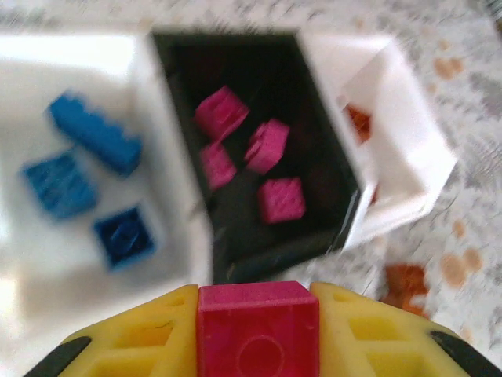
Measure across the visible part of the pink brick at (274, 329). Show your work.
Real size ≈ 2.9 cm
Edge pixels: (197, 329), (318, 329)
Size in the image = 318 - 197 = 121 px
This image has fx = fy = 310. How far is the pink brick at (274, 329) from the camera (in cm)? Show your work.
Distance from the camera = focal length * real size / size in the image = 310 * 2.9 / 121 = 7.4 cm
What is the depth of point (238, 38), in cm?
22.4
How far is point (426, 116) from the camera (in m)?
0.284
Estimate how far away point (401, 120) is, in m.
0.306
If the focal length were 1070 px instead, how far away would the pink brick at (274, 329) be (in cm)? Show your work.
Distance from the camera = focal length * real size / size in the image = 1070 * 2.9 / 121 = 25.6 cm
